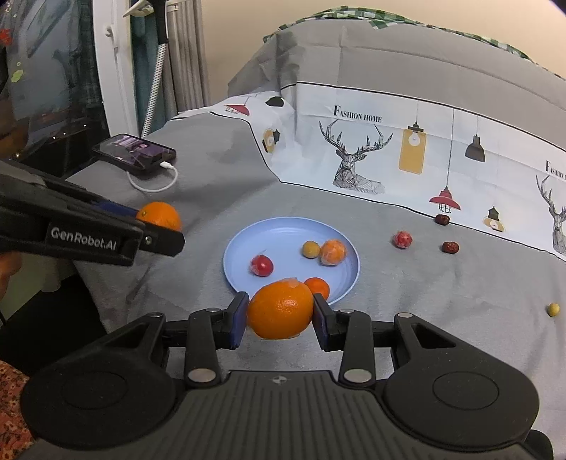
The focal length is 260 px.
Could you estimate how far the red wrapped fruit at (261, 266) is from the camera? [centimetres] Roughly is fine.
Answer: 37
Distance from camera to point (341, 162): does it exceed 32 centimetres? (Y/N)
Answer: Y
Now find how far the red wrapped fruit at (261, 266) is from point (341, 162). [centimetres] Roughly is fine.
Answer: 39
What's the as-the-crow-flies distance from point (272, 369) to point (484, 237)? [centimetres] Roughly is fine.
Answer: 50
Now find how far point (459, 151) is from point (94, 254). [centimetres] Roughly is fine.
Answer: 70
